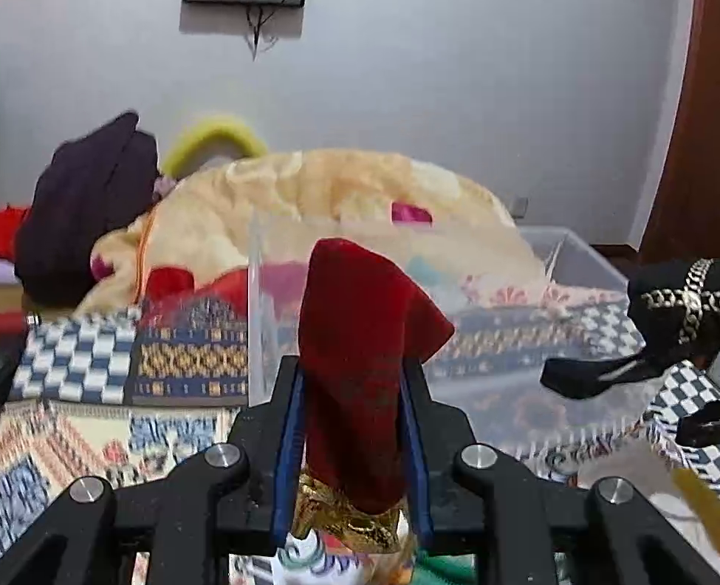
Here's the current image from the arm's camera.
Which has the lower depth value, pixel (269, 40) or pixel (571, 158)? pixel (269, 40)
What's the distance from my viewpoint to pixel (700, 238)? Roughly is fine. 172 centimeters
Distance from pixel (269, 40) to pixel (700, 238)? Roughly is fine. 207 centimeters
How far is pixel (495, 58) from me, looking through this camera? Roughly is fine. 152 centimeters
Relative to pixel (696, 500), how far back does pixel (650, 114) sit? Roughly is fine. 162 centimeters
